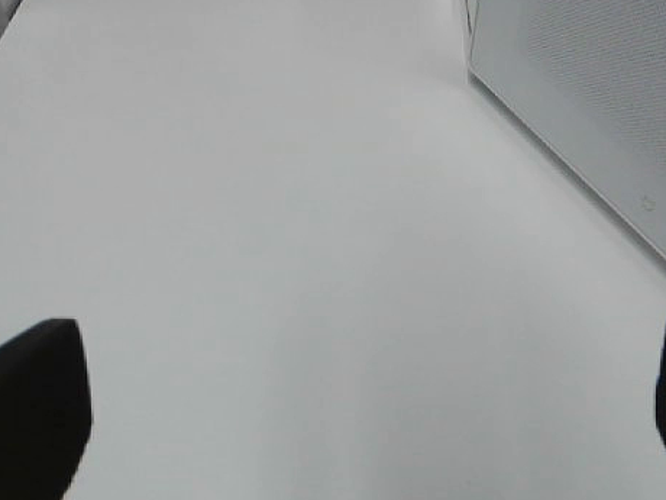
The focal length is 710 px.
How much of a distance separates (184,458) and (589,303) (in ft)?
0.72

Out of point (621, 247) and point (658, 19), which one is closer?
point (658, 19)

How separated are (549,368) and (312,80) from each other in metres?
0.26

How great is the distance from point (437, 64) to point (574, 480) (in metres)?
0.30

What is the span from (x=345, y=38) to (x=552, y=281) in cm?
25.5

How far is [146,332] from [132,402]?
0.04 metres

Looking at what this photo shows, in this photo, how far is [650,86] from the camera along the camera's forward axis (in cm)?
35.9

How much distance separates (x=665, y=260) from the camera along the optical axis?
40.3 centimetres

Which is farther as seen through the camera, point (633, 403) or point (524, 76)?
point (524, 76)

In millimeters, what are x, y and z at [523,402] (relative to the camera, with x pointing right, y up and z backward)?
(93, -74, -355)

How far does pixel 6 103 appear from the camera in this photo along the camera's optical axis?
0.50 meters

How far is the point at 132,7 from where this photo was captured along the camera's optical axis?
564mm

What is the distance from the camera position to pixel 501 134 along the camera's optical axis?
0.47m

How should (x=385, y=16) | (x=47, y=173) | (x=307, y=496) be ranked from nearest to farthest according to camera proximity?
(x=307, y=496) < (x=47, y=173) < (x=385, y=16)

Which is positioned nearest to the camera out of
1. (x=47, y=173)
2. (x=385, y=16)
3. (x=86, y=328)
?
(x=86, y=328)

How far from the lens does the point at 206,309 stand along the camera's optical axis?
393 millimetres

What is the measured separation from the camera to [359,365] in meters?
0.37

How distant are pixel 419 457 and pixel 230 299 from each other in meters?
0.13

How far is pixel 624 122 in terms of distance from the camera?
0.39 metres

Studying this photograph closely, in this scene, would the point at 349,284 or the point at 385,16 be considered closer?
the point at 349,284

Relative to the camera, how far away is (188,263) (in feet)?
1.35

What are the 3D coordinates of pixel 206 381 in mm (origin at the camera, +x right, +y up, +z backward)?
(-62, -65, -369)

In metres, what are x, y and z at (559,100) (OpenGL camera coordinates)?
(0.143, 0.094, -0.437)
